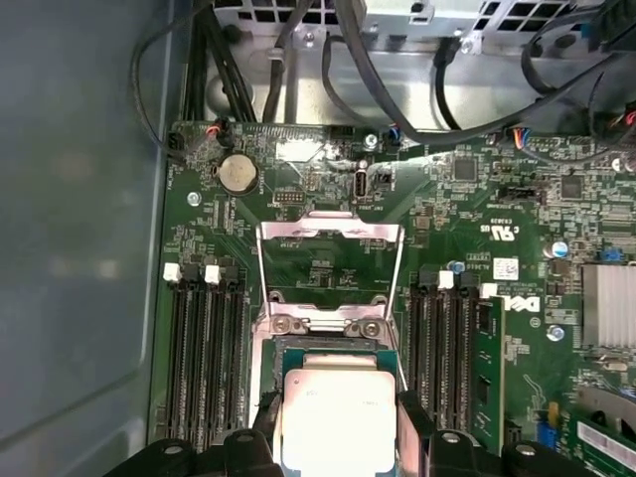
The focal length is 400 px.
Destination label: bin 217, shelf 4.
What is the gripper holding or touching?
Apparently the square silver-topped processor.

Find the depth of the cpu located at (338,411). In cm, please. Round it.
15

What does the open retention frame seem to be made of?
It seems to be made of shiny metal.

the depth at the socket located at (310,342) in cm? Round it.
16

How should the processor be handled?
By its edges, avoiding the contacts.

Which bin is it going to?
It is going to bin 217.

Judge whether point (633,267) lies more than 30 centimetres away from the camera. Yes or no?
No

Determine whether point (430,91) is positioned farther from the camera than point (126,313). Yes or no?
Yes

